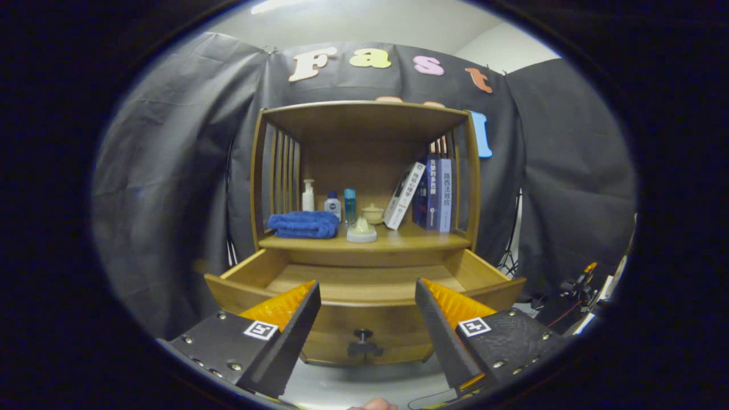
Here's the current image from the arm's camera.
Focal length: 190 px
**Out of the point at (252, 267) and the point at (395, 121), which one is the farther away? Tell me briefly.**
The point at (395, 121), I'd say.

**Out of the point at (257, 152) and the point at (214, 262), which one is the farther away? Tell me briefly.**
The point at (214, 262), I'd say.

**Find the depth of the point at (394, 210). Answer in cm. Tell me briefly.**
Close to 58 cm.

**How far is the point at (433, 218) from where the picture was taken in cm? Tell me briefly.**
Somewhere near 57 cm.

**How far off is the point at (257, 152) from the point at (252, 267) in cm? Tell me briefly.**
roughly 31 cm

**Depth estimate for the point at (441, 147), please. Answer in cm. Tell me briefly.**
Depth: 59 cm.

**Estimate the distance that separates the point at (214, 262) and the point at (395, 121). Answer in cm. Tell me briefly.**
Close to 96 cm.

